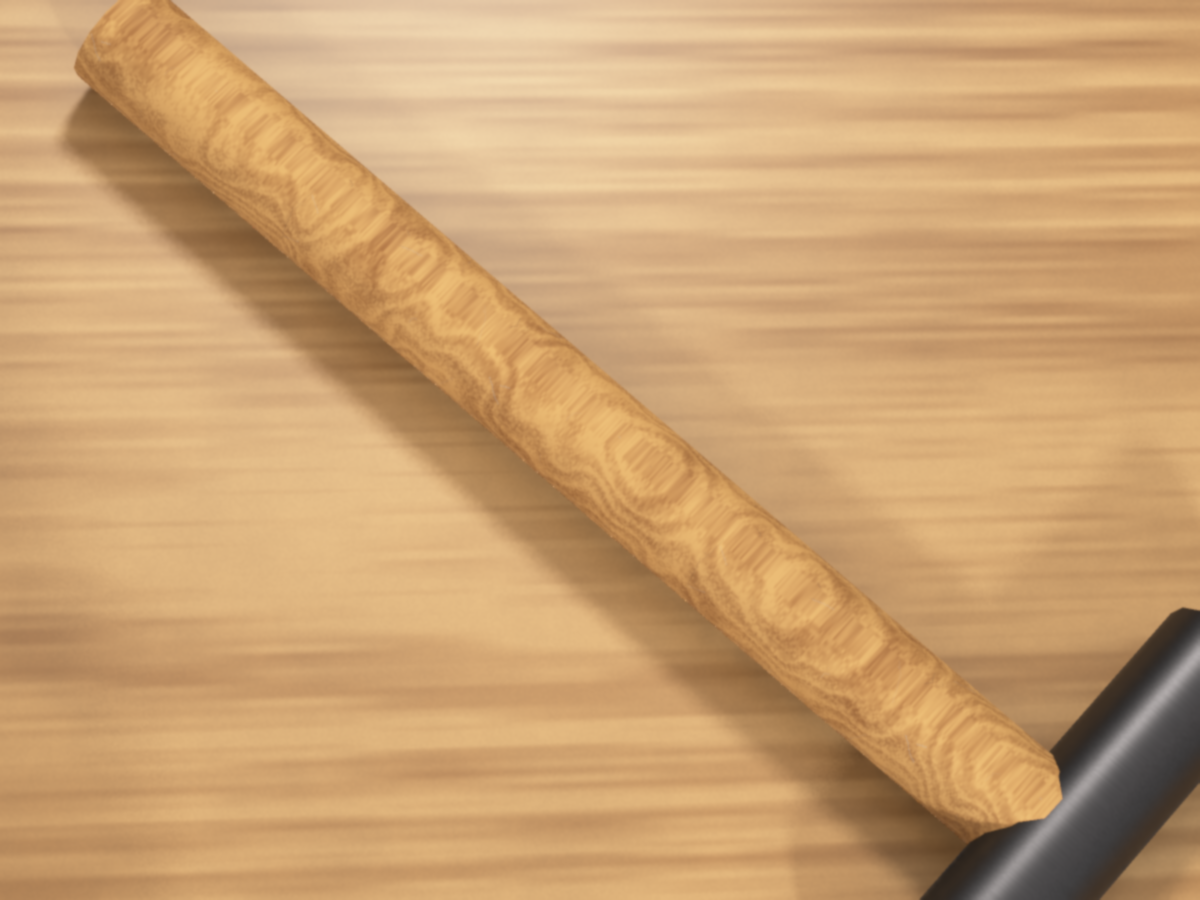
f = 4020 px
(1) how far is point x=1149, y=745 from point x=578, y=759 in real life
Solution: 11.5 centimeters
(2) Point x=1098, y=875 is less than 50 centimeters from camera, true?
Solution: no
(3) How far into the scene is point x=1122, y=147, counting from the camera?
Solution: 88.5 centimeters
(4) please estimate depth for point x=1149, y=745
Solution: 80.4 centimeters
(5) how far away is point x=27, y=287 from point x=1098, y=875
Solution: 25.2 centimeters
